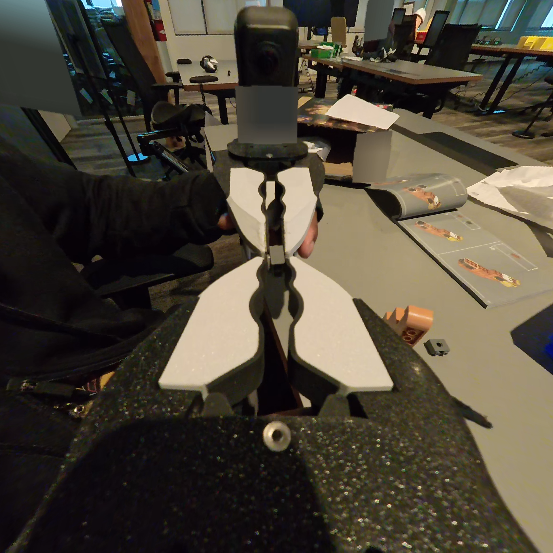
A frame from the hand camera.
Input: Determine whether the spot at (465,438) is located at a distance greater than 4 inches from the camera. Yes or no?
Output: no
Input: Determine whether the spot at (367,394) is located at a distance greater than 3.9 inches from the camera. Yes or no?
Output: no
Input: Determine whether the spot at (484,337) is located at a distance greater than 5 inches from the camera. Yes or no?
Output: yes
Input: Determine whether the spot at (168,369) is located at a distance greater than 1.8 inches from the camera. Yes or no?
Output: yes
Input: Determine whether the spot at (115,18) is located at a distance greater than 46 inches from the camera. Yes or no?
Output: yes
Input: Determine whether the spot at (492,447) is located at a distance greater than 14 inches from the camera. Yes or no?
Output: no
